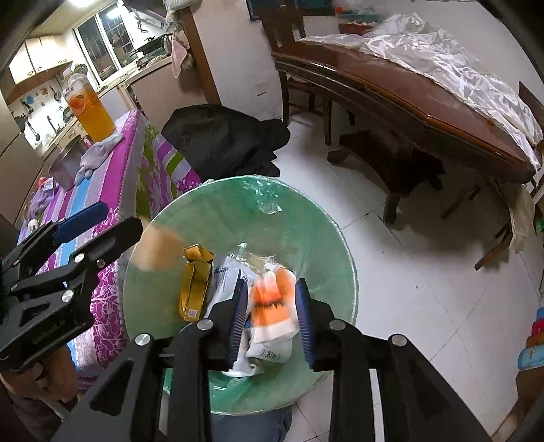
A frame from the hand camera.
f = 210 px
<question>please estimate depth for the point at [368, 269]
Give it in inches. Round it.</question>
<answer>34 in</answer>
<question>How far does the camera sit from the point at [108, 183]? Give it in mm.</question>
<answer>306 mm</answer>
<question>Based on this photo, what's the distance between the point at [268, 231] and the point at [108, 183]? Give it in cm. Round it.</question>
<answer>33 cm</answer>
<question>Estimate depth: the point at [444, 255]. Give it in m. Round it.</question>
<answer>0.80 m</answer>
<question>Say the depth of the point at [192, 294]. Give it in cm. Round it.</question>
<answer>26 cm</answer>
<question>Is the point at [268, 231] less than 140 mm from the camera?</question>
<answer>No</answer>
